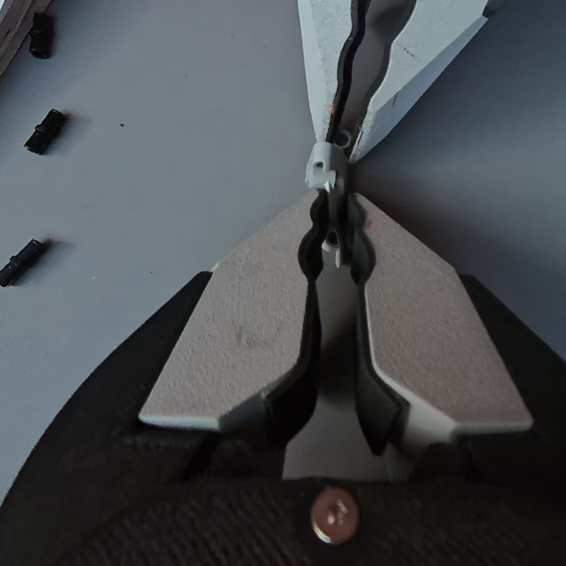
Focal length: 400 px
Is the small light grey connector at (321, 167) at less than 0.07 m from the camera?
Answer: No
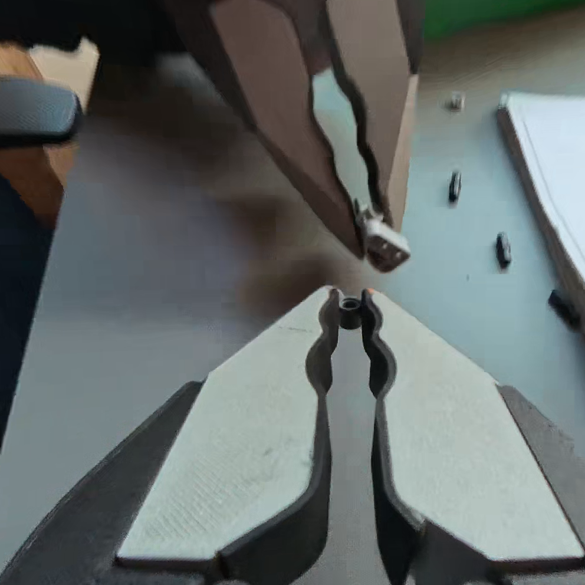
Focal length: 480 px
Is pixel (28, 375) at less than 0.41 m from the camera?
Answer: Yes
